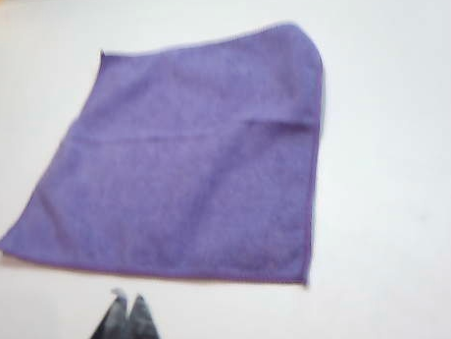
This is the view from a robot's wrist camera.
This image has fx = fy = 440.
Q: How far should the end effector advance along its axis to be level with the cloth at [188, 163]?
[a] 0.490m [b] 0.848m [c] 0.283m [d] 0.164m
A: [c]
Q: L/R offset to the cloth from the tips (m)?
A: right by 0.018m
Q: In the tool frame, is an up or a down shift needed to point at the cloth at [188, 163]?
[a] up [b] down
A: [b]
